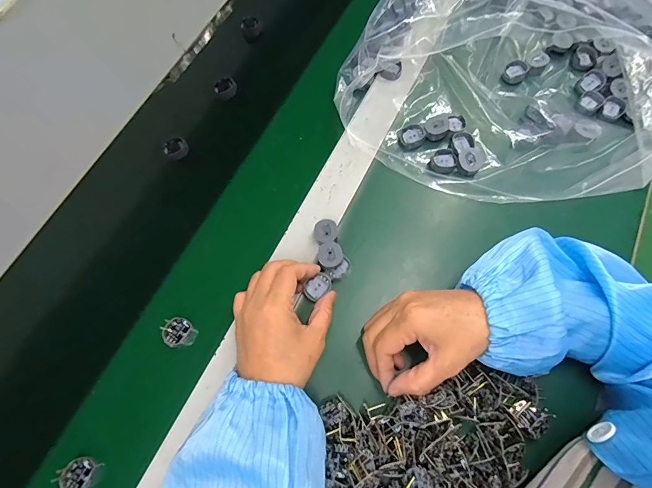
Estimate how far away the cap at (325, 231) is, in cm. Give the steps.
Opposite edges: (313, 231), (338, 231)
Actual span ≈ 2.8 cm
Apparent span = 338 - 313 = 25 px
Focal length ≈ 370 px
Distance from the camera = focal length · actual span / apparent span = 370 · 2.8 / 25 = 41.4 cm
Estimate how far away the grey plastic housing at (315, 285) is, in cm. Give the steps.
Opposite edges: (305, 296), (329, 276)
Actual span ≈ 3.2 cm
Apparent span = √((329 - 305)² + (296 - 276)²) = 31 px
Distance from the camera = focal length · actual span / apparent span = 370 · 3.2 / 31 = 38.2 cm
